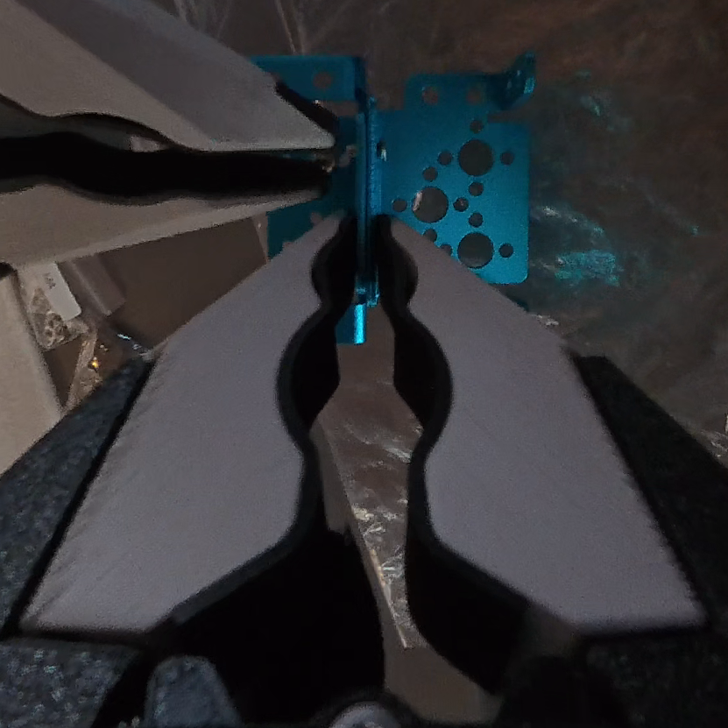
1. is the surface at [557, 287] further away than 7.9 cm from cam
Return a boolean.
True
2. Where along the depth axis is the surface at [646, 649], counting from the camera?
6.5 cm.
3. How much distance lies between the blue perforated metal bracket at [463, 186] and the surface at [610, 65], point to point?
4.3 cm.
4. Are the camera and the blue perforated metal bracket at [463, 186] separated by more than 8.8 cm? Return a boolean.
True
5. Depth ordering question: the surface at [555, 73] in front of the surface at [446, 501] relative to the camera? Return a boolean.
False
